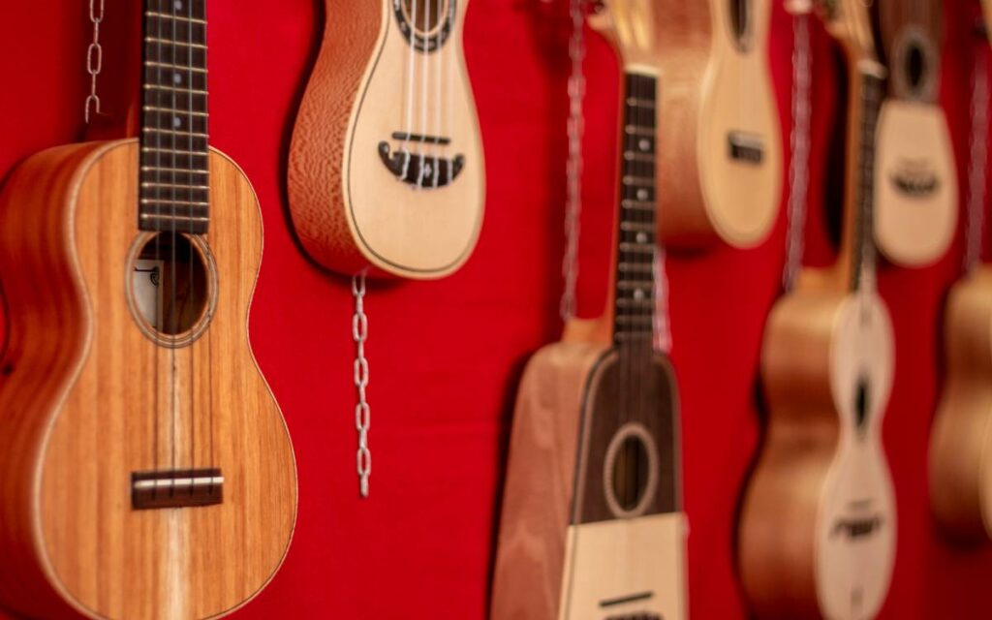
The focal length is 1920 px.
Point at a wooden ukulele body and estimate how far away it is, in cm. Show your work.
Location: (822, 462)
Endpoints: (814, 617), (831, 293)
Size in the image = sqrt((831 - 814)^2 + (617 - 293)^2) = 324 px
Physical size: about 29.3 cm
Depth = focal length * physical size / size in the image = 1920 * 29.3 / 324 = 173.6 cm
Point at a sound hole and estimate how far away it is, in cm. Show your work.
Location: (170, 284)
Endpoints: (168, 232), (172, 337)
Size in the image = sqrt((172 - 168)^2 + (337 - 232)^2) = 105 px
Physical size: about 6.9 cm
Depth = focal length * physical size / size in the image = 1920 * 6.9 / 105 = 126.2 cm
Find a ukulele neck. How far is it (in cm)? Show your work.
Location: (636, 216)
Endpoints: (633, 345), (638, 72)
Size in the image = sqrt((638 - 633)^2 + (345 - 72)^2) = 273 px
Physical size: about 21.5 cm
Depth = focal length * physical size / size in the image = 1920 * 21.5 / 273 = 151.2 cm
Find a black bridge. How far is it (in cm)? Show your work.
Location: (176, 488)
Endpoints: (131, 491), (223, 486)
Size in the image = sqrt((223 - 131)^2 + (491 - 486)^2) = 92 px
Physical size: about 5.9 cm
Depth = focal length * physical size / size in the image = 1920 * 5.9 / 92 = 123.1 cm
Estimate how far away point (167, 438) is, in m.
1.219
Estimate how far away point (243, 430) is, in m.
1.252
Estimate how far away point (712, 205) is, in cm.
158.3
